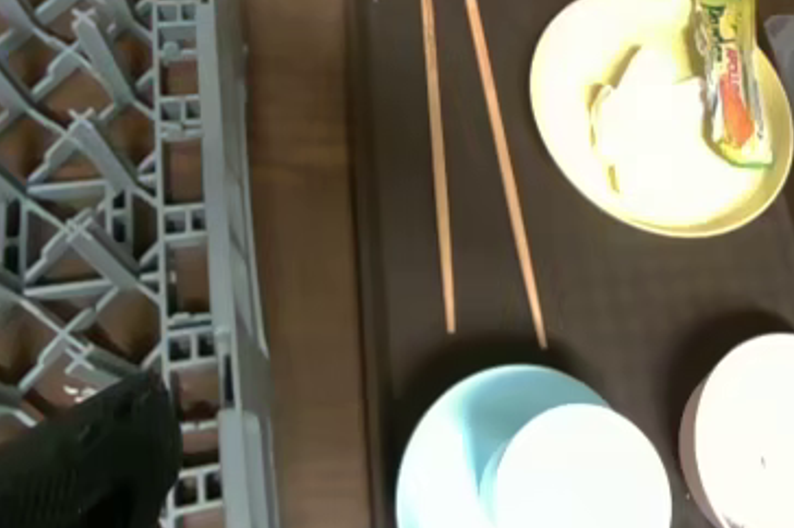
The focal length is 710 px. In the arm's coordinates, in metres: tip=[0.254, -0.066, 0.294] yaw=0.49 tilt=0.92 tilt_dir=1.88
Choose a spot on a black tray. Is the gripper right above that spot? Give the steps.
Black tray: at (655, 302)
Going straight down, the gripper lands at: (367, 474)
Error right in the image ≈ 0.165 m
Error up in the image ≈ 0.098 m
Image right, in the arm's axes = (cos(yaw), sin(yaw)) = (cos(0.49), sin(0.49)) = (0.882, 0.471)
Image up, in the arm's axes = (-sin(yaw), cos(yaw)) = (-0.471, 0.882)
Move = error right × image right + error up × image up = 0.165 × (0.882, 0.471) + 0.098 × (-0.471, 0.882) = (0.099, 0.164) m
Goal = tip + move = (0.254, -0.066) + (0.099, 0.164) = (0.353, 0.098) m
Length of the move = √(0.099² + 0.164²) = 0.192 m
Lined up (within 0.02 m)? 0.192 ≥ 0.02, so no
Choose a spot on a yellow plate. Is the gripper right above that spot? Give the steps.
Yellow plate: at (620, 20)
Going straight down, the gripper lands at: (367, 474)
Error right in the image ≈ 0.150 m
Error up in the image ≈ 0.294 m
Image right, in the arm's axes = (cos(yaw), sin(yaw)) = (cos(0.49), sin(0.49)) = (0.882, 0.471)
Image up, in the arm's axes = (-sin(yaw), cos(yaw)) = (-0.471, 0.882)
Move = error right × image right + error up × image up = 0.150 × (0.882, 0.471) + 0.294 × (-0.471, 0.882) = (-0.006, 0.330) m
Goal = tip + move = (0.254, -0.066) + (-0.006, 0.330) = (0.248, 0.264) m
Length of the move = √((-0.006)² + 0.330²) = 0.330 m
Lined up (within 0.02 m)? 0.330 ≥ 0.02, so no
